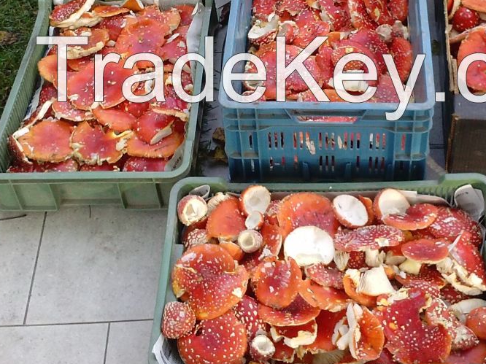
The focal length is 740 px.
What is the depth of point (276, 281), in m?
2.10
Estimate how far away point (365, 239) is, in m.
2.15
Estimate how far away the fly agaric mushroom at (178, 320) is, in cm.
203.1
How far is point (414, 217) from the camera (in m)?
2.22
